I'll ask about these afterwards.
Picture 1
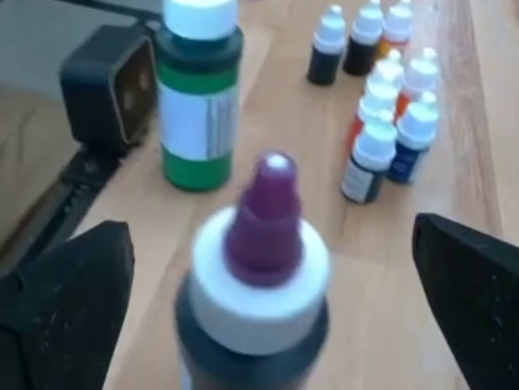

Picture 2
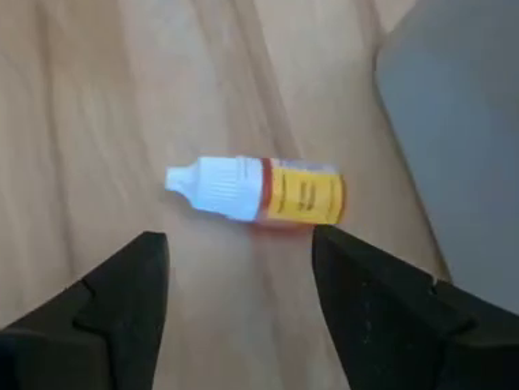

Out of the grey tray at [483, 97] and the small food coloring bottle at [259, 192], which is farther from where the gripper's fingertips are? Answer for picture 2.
The grey tray.
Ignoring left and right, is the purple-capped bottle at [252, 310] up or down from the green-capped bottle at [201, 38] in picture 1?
Down.
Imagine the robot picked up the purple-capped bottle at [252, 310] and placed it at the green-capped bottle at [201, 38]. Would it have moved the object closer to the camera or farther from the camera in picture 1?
Farther.
